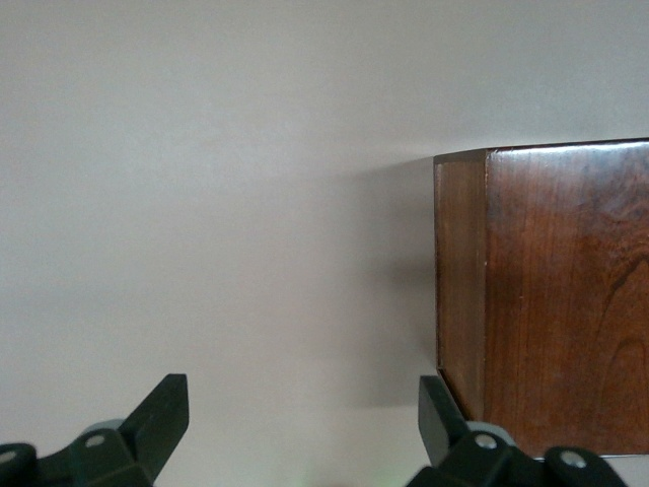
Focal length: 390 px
| sideways alignment to the box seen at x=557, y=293 | 24.6 cm right |
| fingertip plane to the box | 23.8 cm |
